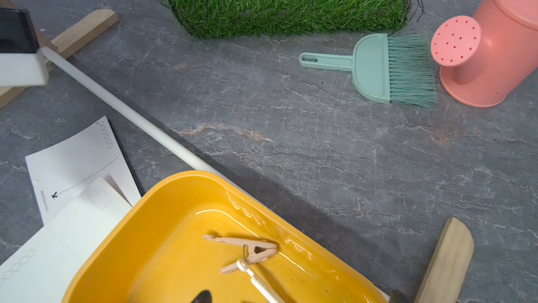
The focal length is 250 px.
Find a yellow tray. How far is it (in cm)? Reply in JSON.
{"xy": [153, 264], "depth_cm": 25.7}
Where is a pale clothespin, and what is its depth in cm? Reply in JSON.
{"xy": [260, 248], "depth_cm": 26.3}
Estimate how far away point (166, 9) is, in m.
0.43
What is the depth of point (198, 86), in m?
0.36
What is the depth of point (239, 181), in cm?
30.2
